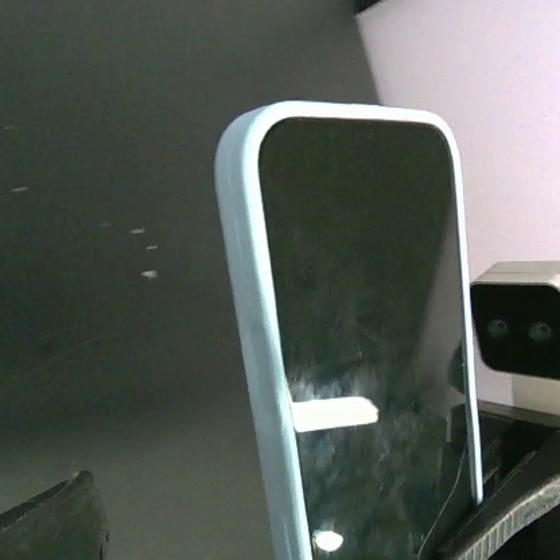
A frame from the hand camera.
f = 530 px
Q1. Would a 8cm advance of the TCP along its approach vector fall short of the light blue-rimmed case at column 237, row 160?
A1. Nope.

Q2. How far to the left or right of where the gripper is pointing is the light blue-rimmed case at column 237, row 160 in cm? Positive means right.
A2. -2.1

